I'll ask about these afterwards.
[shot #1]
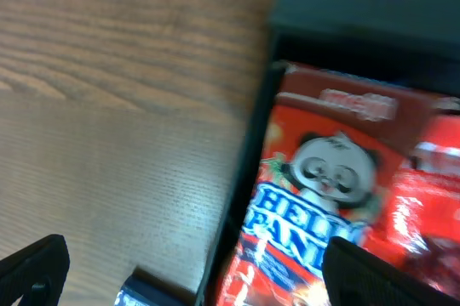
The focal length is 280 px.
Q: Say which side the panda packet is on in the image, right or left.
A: right
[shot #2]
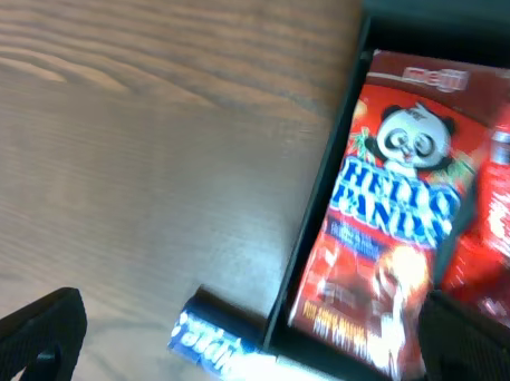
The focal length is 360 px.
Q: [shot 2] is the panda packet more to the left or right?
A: right
